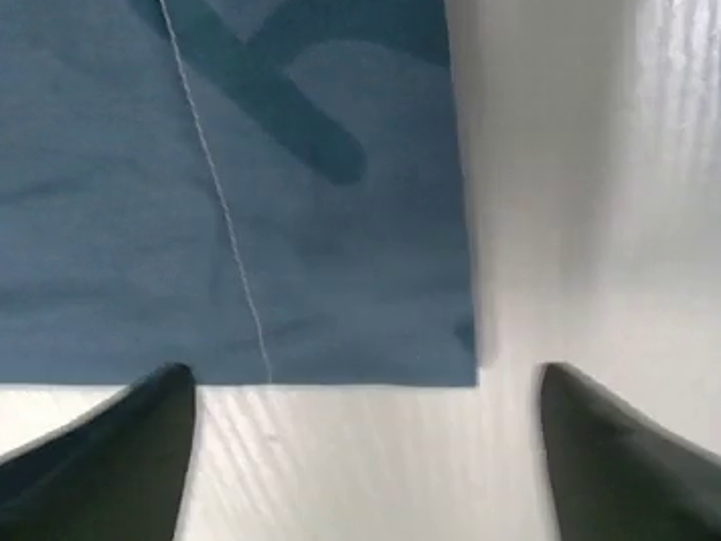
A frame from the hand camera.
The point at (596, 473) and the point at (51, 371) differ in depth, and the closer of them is the point at (596, 473).
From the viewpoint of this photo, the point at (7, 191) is 17 cm away.
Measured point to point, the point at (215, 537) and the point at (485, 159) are 16 cm apart.
